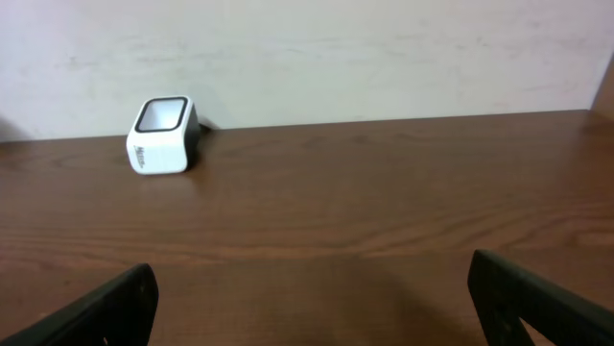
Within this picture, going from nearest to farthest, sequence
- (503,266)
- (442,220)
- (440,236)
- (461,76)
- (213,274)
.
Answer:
(503,266) < (213,274) < (440,236) < (442,220) < (461,76)

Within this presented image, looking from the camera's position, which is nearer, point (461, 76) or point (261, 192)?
point (261, 192)

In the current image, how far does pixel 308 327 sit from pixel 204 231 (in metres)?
0.175

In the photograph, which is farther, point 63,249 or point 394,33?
point 394,33

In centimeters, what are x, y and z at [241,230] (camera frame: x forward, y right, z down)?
(36.6, -7.4, 6.9)

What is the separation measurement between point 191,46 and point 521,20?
570 millimetres

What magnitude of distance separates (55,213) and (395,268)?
1.449ft

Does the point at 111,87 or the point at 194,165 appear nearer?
the point at 194,165

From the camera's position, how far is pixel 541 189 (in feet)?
1.309

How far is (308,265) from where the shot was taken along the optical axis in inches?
12.36

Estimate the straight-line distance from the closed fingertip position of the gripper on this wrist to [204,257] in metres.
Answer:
0.267

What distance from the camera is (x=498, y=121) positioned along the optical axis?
1.929 feet

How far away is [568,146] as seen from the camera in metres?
0.491

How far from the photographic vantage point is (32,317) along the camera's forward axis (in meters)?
0.282

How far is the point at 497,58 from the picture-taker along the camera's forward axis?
55.5cm

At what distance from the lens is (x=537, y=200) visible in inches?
15.04

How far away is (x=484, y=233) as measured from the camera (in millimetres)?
338

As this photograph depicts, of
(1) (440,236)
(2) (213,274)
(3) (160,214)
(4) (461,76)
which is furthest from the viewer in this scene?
(4) (461,76)

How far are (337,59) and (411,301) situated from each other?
16.72 inches

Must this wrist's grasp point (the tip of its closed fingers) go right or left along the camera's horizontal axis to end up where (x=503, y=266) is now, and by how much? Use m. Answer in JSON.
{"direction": "right", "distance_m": 0.052}

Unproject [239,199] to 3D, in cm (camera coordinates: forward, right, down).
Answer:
(42.1, -8.7, 3.7)

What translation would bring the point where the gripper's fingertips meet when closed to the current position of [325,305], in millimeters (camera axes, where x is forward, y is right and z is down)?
(180, 19, 83)

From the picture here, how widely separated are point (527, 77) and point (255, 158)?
20.47 inches

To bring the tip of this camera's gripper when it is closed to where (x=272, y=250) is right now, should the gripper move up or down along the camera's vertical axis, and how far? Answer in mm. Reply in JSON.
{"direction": "down", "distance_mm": 50}

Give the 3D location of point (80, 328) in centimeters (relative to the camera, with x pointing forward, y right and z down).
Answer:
(6.5, -4.7, 3.3)

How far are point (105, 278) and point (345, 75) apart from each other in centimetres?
47.4

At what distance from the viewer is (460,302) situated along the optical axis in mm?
269
